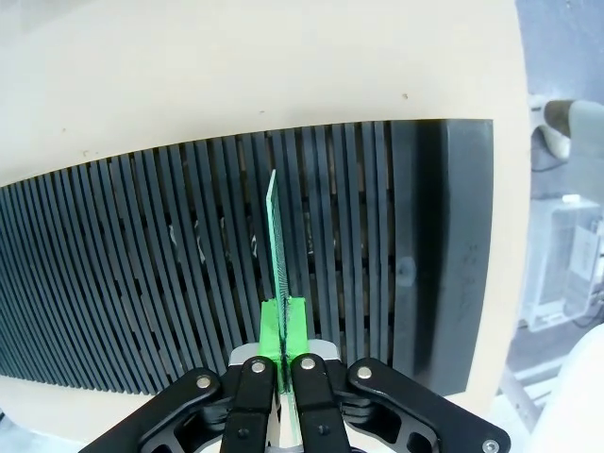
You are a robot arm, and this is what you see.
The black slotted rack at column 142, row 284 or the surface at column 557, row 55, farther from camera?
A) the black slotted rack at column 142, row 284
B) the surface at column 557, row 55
B

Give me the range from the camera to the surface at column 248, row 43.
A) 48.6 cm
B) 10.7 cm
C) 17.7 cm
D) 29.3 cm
C

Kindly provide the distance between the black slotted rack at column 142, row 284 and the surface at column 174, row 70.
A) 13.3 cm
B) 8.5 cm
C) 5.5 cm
A

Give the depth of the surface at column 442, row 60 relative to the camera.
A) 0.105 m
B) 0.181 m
B

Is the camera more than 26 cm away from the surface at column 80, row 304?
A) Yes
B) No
B

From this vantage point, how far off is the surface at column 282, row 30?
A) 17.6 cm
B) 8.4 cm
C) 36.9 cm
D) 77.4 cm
A

